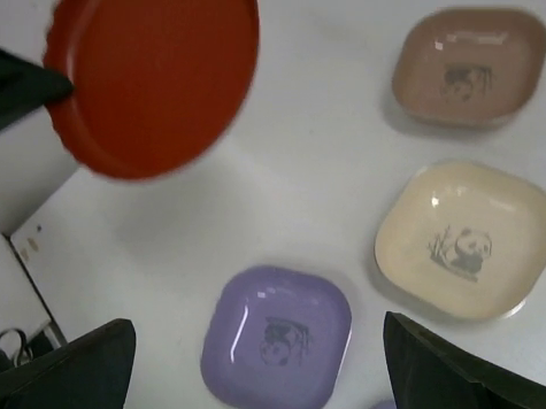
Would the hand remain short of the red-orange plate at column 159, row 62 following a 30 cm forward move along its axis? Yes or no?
No.
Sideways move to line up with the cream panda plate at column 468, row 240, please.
I'd say 19.5 cm to the right.
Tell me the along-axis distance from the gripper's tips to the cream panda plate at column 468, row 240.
Roughly 22.1 cm ahead of the tips.
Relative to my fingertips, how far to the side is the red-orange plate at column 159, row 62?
About 7.3 cm to the left, I think.
